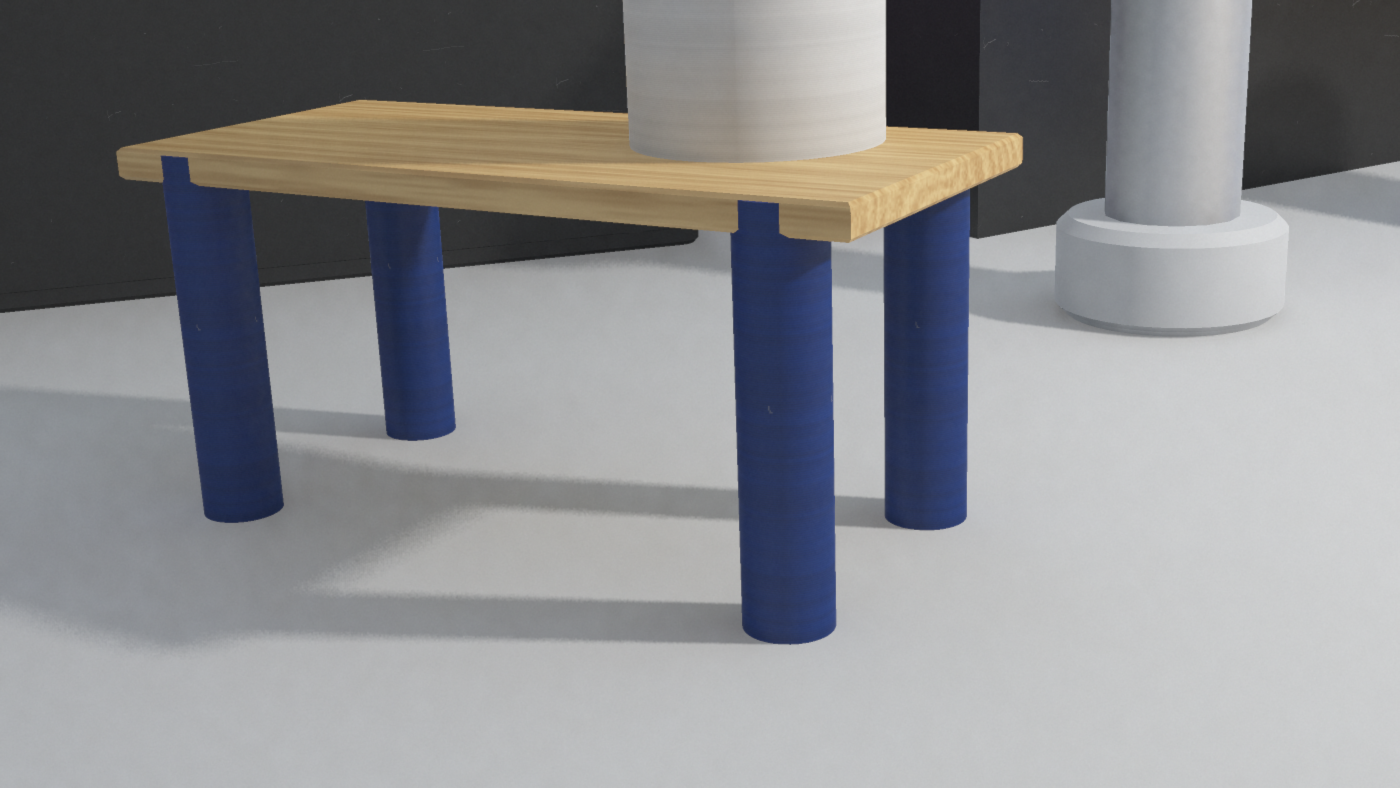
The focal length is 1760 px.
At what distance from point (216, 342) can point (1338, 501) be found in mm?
283

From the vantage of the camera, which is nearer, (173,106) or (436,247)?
(436,247)

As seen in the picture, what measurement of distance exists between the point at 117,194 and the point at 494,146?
30.8 cm

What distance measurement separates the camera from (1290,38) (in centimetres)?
82.2

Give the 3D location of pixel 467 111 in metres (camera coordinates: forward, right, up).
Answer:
(0.479, -0.063, 0.077)

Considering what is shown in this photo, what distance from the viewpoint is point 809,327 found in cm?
35.3

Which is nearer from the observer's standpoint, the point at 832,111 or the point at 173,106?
the point at 832,111

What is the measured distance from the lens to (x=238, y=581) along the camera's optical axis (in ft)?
1.364

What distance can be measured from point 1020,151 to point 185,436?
0.866ft

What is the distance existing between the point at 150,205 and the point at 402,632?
0.351m

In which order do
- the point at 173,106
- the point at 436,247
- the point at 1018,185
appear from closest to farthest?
the point at 436,247 < the point at 173,106 < the point at 1018,185

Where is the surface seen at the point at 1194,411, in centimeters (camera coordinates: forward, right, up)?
(51.3, 14.4, -0.5)

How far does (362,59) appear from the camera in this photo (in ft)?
2.223

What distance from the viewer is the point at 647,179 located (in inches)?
14.52

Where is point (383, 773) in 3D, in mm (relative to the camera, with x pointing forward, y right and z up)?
(326, -59, -70)

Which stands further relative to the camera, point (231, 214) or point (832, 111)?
point (231, 214)

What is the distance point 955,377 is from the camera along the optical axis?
16.61 inches

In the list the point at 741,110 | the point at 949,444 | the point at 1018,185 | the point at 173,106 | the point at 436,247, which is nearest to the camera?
the point at 741,110

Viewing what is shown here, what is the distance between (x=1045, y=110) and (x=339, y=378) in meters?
0.337

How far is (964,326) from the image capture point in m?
0.421

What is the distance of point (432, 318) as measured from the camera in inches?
19.87

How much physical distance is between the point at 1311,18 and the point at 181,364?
1.779 feet

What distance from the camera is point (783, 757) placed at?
0.326 meters
